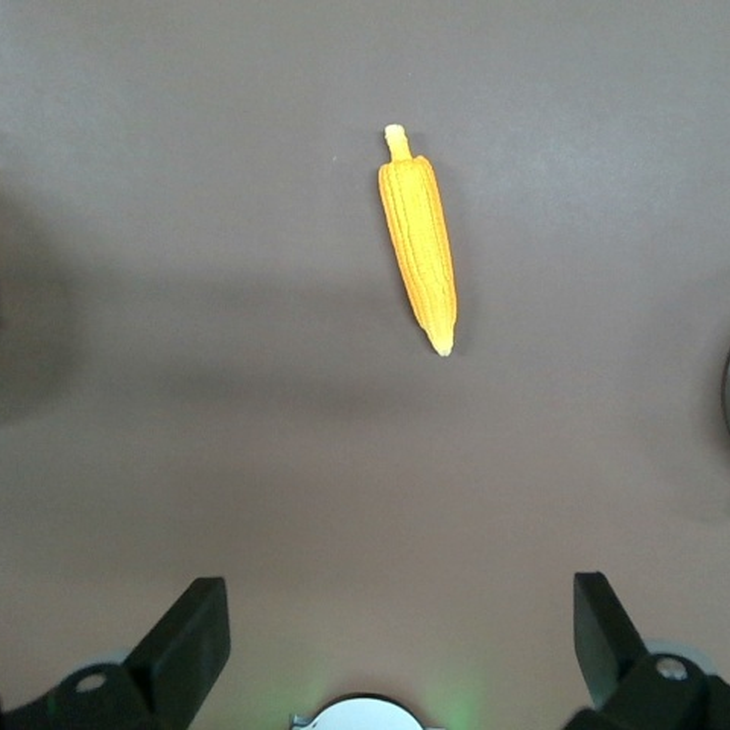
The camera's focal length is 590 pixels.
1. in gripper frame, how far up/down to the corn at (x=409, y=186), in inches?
Shift 6.9 inches up.
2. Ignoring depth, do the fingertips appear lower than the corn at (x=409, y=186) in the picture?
Yes.
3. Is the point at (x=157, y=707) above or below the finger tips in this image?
In the image, the point at (x=157, y=707) is below the finger tips.
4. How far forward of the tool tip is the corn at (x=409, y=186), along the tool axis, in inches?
Roughly 14.4 inches ahead of the tips.
